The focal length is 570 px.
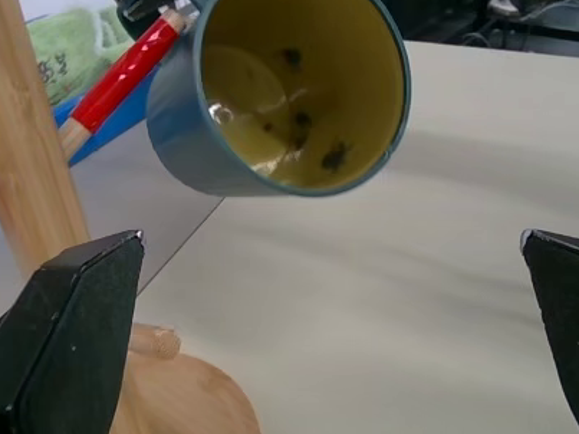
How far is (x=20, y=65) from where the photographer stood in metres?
0.166

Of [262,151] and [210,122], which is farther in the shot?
[262,151]

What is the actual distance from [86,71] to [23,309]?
54.7 centimetres

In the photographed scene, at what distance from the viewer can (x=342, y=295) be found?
0.371 meters

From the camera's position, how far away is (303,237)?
422 millimetres

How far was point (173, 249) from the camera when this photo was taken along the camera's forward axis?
1.384ft

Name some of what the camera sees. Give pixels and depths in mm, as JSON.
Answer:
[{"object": "red-tipped stick", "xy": [125, 76], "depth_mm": 206}]

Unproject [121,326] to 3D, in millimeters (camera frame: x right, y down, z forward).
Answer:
(-27, 18, 92)

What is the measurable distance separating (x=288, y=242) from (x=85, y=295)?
0.344 metres

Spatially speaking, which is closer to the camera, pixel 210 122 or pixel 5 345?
pixel 5 345

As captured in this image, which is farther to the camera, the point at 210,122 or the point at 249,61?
the point at 249,61

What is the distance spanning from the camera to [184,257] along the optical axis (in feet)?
1.354

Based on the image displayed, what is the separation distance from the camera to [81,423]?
0.237 ft

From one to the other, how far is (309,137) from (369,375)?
0.150 metres

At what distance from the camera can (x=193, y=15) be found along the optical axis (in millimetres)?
203

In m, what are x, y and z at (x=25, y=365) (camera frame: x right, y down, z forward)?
(-0.029, 0.016, 0.062)

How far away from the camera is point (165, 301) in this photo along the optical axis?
37.6 centimetres

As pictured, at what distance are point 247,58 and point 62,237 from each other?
0.104m
